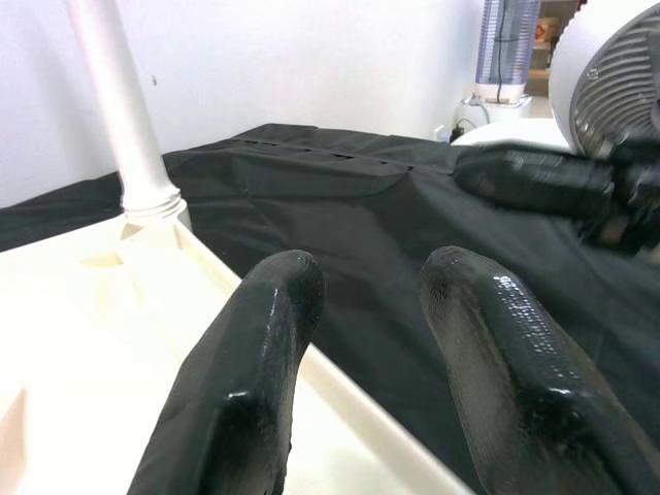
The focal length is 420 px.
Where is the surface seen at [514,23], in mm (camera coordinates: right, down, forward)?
(462, -579, 1087)

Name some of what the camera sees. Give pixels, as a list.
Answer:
- grey fan (619, 76)

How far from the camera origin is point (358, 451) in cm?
19.6

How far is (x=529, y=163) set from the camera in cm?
20.4

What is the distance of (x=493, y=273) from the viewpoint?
0.243 ft

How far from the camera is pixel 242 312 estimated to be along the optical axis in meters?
0.068

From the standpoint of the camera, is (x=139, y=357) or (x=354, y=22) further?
(x=354, y=22)

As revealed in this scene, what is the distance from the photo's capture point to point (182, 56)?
583mm

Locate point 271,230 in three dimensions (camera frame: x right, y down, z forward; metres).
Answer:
(-0.065, -0.017, 0.438)

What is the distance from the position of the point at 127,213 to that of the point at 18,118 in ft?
0.639

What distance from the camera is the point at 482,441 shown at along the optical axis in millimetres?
70

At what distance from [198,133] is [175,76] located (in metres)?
0.083

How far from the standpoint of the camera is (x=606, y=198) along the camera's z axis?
20.1cm

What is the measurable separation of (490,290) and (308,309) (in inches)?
1.39

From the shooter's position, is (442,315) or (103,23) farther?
(103,23)

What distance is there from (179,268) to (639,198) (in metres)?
0.314

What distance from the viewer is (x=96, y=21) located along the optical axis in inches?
11.86

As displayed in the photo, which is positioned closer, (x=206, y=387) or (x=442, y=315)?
(x=206, y=387)
